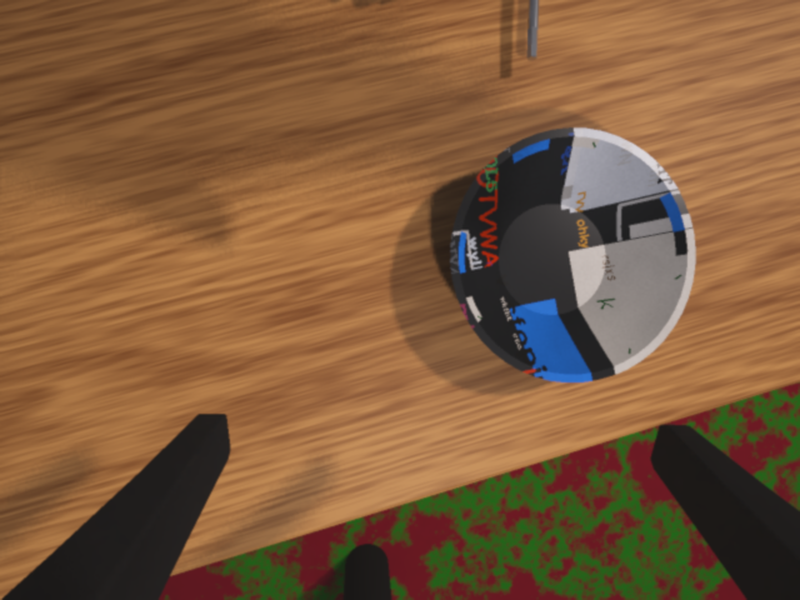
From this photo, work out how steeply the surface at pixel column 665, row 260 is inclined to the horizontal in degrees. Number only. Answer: 45
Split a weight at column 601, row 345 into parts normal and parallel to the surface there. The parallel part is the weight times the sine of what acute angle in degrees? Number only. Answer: 44
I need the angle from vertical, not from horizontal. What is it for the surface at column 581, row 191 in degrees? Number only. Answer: 47
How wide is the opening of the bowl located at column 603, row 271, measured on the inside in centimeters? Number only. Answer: 7.9
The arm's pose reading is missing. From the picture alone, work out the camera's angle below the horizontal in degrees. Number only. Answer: 85
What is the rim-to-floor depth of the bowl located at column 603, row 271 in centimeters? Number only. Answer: 1.8
